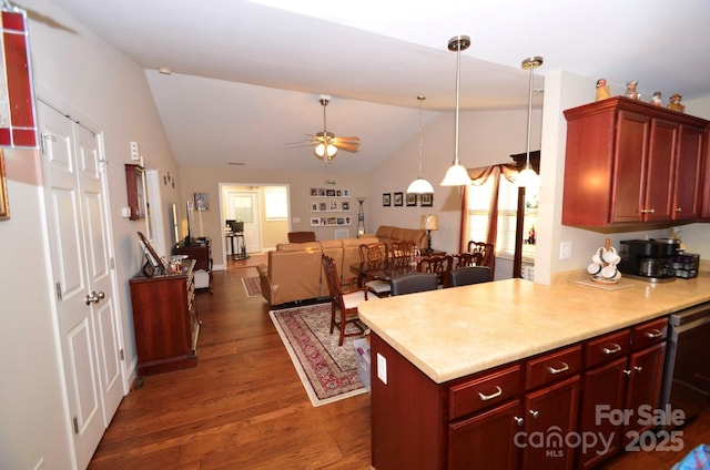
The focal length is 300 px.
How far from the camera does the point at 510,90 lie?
112 inches

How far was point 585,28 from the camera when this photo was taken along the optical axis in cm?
165

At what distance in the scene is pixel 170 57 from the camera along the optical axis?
2738 millimetres

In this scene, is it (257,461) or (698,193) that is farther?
(698,193)

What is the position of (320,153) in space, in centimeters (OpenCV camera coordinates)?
(-56, -132, 489)

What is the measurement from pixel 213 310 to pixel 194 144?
3568 millimetres

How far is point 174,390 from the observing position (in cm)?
259

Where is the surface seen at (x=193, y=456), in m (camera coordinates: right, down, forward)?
(-1.02, 1.40, 1.92)

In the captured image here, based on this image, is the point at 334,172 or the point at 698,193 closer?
the point at 698,193

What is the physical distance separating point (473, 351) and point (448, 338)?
15cm

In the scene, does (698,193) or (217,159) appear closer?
(698,193)

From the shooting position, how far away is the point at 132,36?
2352 millimetres

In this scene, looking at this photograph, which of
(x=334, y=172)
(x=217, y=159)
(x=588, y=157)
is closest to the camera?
(x=588, y=157)

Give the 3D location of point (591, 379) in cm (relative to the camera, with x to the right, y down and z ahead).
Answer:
(123, 75, 157)

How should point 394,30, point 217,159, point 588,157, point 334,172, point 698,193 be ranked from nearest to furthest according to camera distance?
1. point 394,30
2. point 588,157
3. point 698,193
4. point 217,159
5. point 334,172

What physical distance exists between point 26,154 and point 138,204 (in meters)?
1.67

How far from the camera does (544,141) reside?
2.31 metres

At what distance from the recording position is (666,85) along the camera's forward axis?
2447 mm

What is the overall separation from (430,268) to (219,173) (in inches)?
236

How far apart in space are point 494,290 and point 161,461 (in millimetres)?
2449

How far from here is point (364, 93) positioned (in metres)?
3.27

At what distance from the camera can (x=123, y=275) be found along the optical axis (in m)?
2.66

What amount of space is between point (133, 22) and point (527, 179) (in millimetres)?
2971
